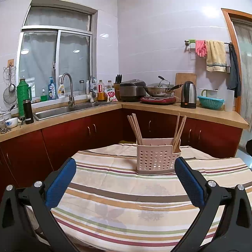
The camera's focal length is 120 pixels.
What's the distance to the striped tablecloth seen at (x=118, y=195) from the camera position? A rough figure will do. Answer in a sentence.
Seen from the camera, the striped tablecloth seen at (x=118, y=195) lies at a depth of 37 centimeters.

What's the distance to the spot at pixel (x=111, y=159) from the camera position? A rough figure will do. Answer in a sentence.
Seen from the camera, the spot at pixel (x=111, y=159) lies at a depth of 59 centimeters.

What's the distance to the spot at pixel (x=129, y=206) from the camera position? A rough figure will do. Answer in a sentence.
Seen from the camera, the spot at pixel (x=129, y=206) lies at a depth of 33 centimeters.

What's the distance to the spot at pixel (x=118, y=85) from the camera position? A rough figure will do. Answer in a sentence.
Seen from the camera, the spot at pixel (x=118, y=85) lies at a depth of 144 centimeters.

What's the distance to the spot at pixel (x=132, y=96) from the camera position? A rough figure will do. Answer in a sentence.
Seen from the camera, the spot at pixel (x=132, y=96) lies at a depth of 124 centimeters.

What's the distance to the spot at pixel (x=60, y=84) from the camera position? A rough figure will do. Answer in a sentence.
Seen from the camera, the spot at pixel (x=60, y=84) lies at a depth of 120 centimeters.

